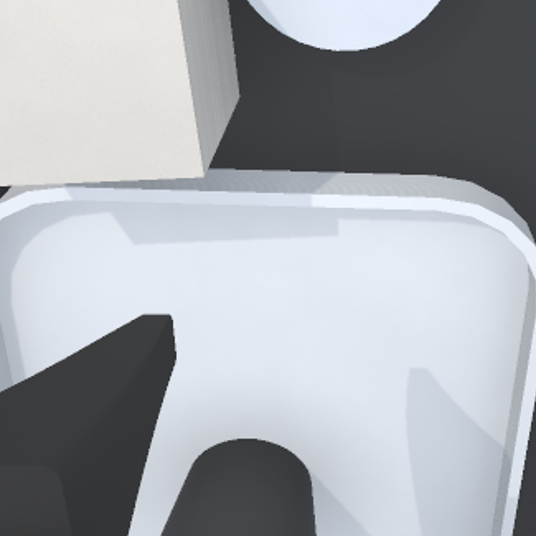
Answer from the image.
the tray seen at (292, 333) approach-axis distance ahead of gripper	11 cm
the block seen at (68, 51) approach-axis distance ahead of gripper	5 cm
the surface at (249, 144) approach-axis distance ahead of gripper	11 cm
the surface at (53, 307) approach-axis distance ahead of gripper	11 cm
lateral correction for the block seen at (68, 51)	left
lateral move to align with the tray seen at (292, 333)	3 cm left
